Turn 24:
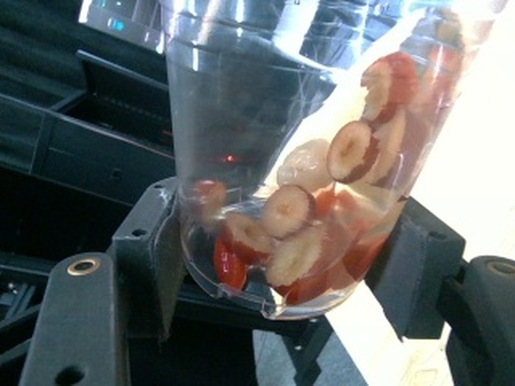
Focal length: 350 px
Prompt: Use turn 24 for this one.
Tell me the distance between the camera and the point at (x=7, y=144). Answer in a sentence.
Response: The camera is separated from the point at (x=7, y=144) by 1779 millimetres.

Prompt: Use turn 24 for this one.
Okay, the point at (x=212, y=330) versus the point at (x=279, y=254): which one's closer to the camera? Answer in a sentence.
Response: Of the point at (x=279, y=254) and the point at (x=212, y=330), the one nearer the lens is the point at (x=279, y=254).

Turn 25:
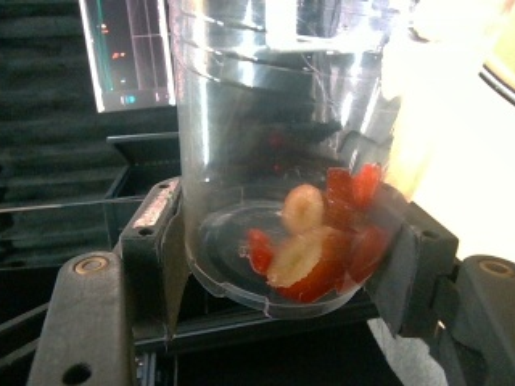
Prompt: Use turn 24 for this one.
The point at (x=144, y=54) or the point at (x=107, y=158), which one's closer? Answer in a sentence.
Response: Between the point at (x=107, y=158) and the point at (x=144, y=54), the one closer to the camera is the point at (x=107, y=158).

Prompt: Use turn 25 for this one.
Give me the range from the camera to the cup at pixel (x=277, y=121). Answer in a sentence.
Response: The z-distance from the camera to the cup at pixel (x=277, y=121) is 63 millimetres.

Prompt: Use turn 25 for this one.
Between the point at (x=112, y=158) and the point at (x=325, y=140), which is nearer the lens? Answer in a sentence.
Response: Of the point at (x=325, y=140) and the point at (x=112, y=158), the one in front from the camera's view is the point at (x=325, y=140).

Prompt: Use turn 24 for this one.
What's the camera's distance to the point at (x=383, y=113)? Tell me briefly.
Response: The depth at the point at (x=383, y=113) is 62 millimetres.

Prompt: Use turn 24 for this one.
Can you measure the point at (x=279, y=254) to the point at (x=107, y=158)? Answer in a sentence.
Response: Measured in 3D, the distance from the point at (x=279, y=254) to the point at (x=107, y=158) is 1235 millimetres.

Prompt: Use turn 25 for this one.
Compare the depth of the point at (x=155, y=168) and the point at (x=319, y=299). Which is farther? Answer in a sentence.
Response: When the point at (x=155, y=168) and the point at (x=319, y=299) are compared by camera distance, the farther is the point at (x=155, y=168).

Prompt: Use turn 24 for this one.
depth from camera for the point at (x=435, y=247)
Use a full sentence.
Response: The distance from the camera to the point at (x=435, y=247) comes out to 75 millimetres.

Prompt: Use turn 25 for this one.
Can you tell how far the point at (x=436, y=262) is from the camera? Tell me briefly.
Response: The point at (x=436, y=262) sits 75 millimetres from the camera.

